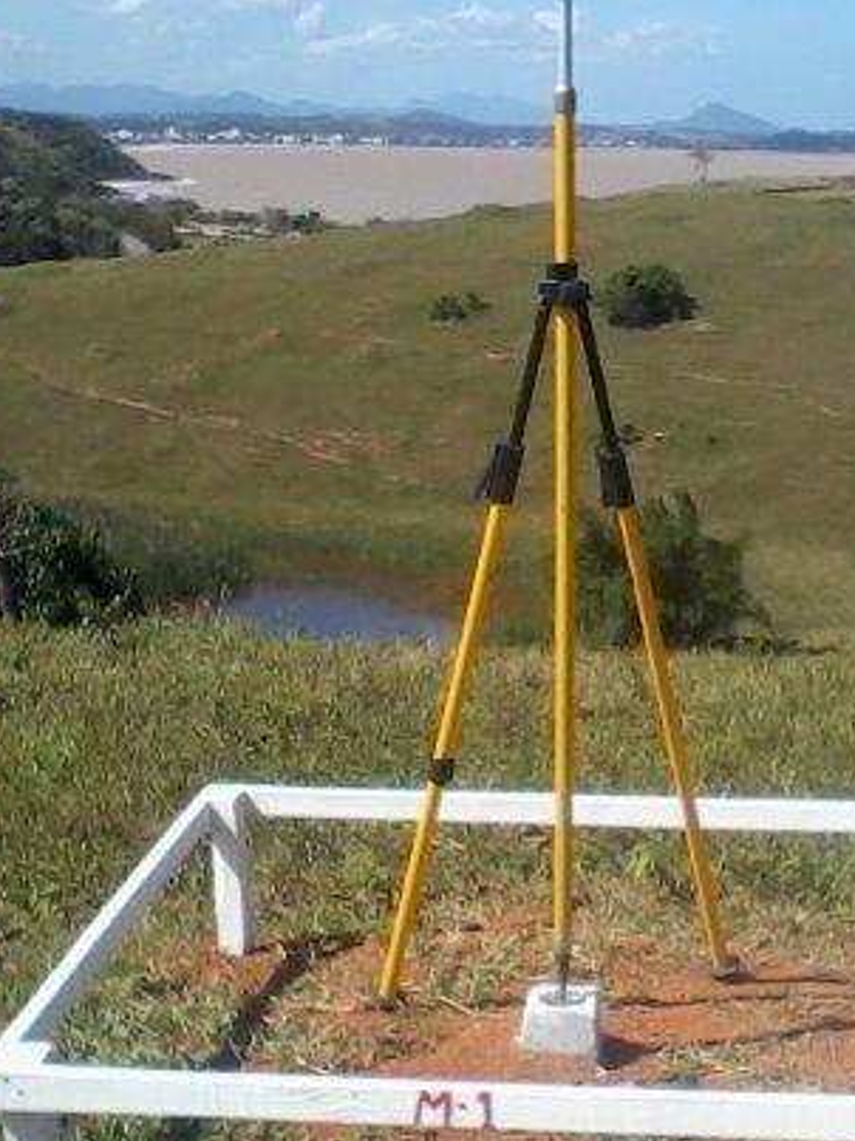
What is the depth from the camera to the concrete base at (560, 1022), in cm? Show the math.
Edge pixels: (519, 1021), (601, 1021)
Actual size across the line of sight ≈ 15.6 cm
Size in pixels = 601 − 519 = 82 px
Focal length ≈ 2180 px
Depth = focal length × actual size ÷ size in pixels = 2180 × 15.6 ÷ 82 = 414.7 cm
